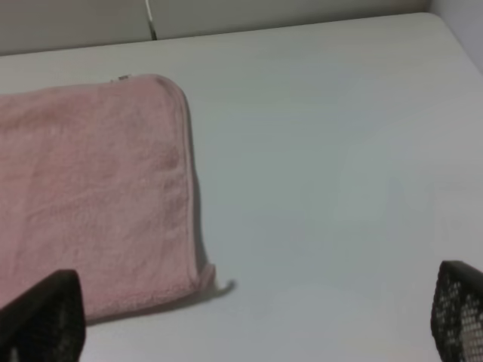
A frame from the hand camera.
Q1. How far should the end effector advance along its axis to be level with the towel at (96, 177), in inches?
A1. around 13.3 in

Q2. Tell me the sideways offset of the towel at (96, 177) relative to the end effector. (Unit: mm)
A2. left 151 mm

